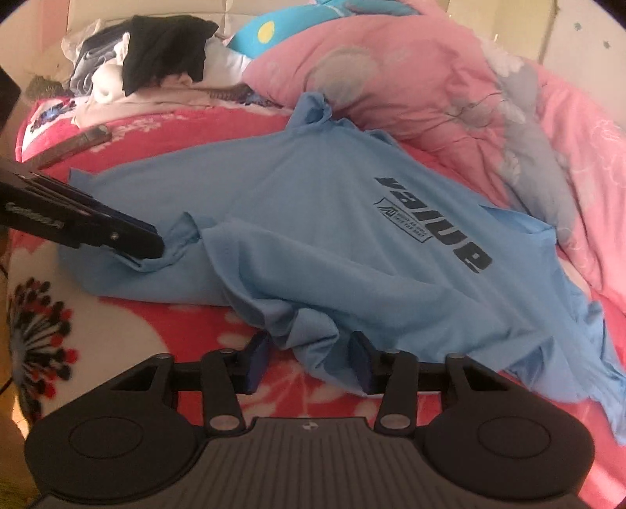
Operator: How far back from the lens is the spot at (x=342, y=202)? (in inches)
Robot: around 10.8 inches
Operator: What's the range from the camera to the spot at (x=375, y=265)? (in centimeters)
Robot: around 21.8 centimeters
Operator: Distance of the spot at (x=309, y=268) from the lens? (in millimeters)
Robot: around 144 millimeters
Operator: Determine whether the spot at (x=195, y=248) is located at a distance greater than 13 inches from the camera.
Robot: no
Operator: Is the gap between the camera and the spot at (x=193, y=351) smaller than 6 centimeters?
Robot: no
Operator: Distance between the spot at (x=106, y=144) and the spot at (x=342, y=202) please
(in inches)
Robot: around 12.1 inches
